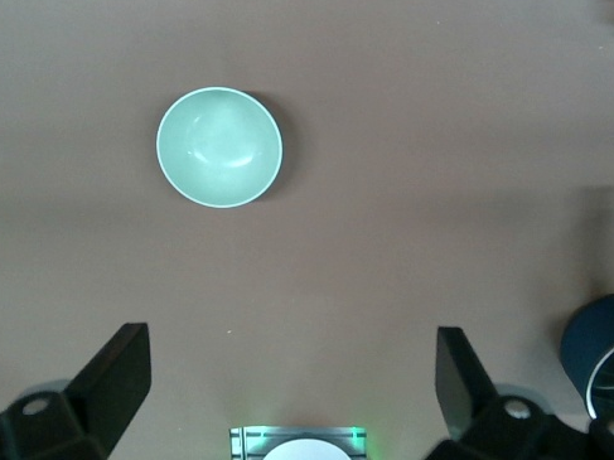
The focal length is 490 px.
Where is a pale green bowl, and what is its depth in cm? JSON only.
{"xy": [220, 145], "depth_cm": 58.7}
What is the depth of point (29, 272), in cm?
63.5
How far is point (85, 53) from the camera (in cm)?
55.8
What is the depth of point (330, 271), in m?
0.639
